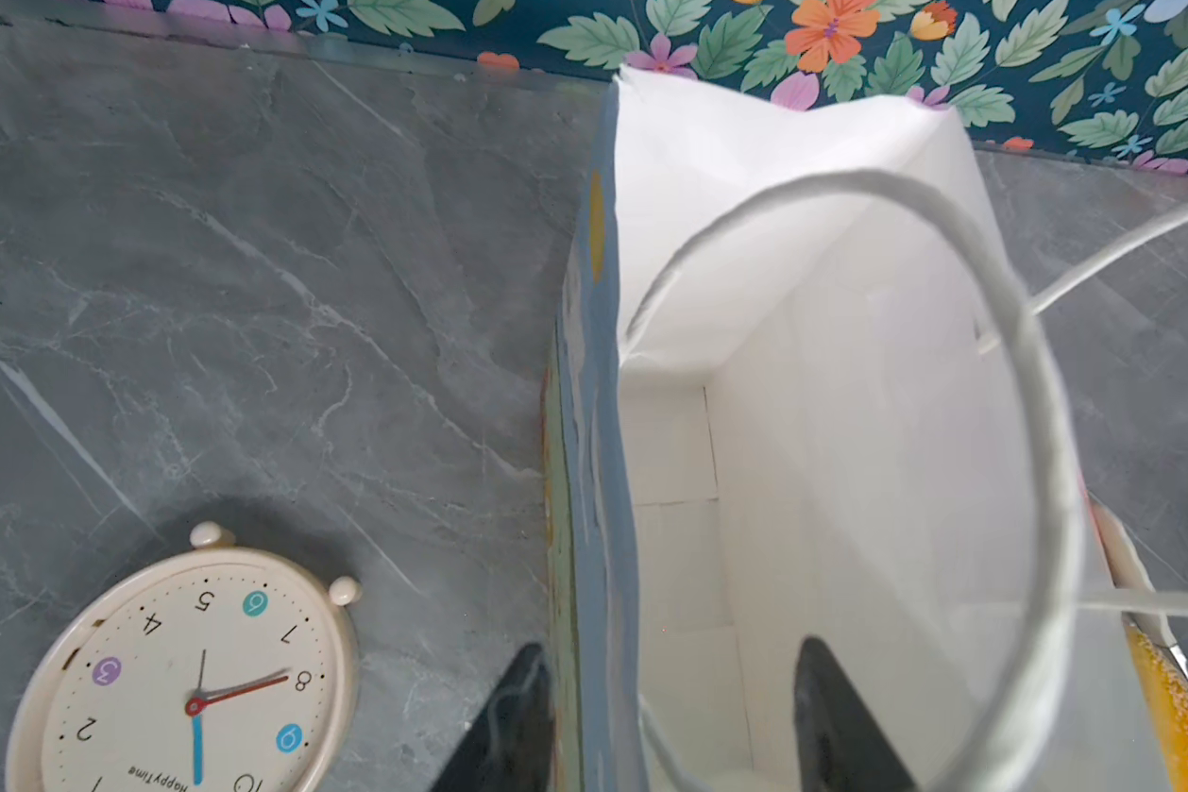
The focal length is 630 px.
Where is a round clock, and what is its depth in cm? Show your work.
Location: (188, 703)
Opposite edges: (41, 663), (323, 775)
Size in the image = sqrt((323 - 41)^2 + (775 - 663)^2) = 303 px
Actual size ≈ 12.5 cm
Depth = focal length * actual size / size in the image = 630 * 12.5 / 303 = 26.0 cm
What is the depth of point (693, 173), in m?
0.206
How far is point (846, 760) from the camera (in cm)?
7.0
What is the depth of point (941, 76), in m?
0.553
